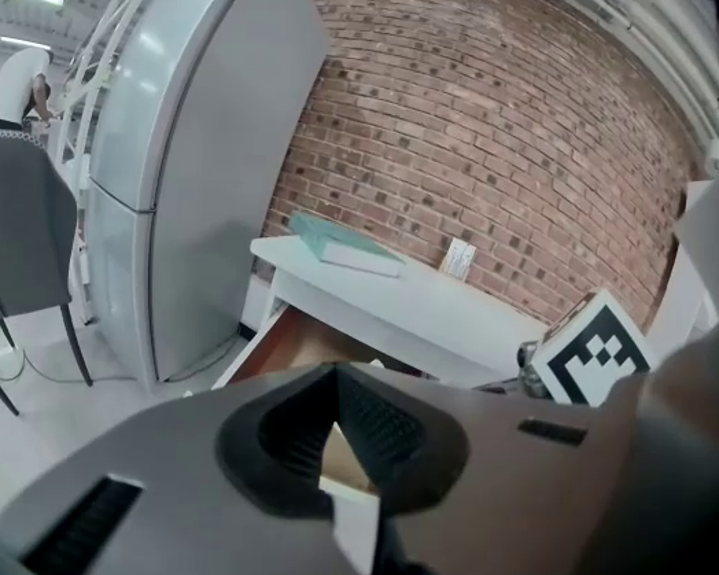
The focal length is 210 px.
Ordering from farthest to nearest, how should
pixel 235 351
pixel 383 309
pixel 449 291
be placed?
pixel 235 351
pixel 449 291
pixel 383 309

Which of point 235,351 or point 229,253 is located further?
point 235,351

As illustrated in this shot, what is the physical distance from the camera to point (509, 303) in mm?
781

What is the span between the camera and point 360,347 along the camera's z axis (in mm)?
458

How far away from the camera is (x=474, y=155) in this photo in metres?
0.647

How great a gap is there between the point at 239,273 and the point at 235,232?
211 millimetres

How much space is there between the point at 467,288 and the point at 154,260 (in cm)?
92.3

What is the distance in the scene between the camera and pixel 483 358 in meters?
0.246

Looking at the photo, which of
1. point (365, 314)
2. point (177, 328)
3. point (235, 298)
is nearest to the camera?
point (365, 314)

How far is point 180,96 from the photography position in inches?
8.72

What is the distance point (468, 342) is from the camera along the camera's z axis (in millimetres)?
267

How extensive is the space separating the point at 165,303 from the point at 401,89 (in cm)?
112.9

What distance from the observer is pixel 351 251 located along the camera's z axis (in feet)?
1.028

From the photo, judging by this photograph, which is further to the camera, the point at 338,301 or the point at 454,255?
the point at 454,255

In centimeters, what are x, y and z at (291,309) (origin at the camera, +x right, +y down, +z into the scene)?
(-13.4, 4.6, 39.9)

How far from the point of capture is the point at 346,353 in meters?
0.449

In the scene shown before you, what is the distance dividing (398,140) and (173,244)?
32.80 inches

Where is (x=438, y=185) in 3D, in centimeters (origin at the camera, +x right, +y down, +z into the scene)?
(30.3, -37.1, 70.4)

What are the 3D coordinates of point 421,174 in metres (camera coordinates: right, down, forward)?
(0.243, -0.414, 0.702)

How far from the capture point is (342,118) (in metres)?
0.674

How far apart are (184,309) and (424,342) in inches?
28.03

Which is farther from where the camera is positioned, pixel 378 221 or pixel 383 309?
pixel 378 221

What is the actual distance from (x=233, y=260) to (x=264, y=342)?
1.744ft
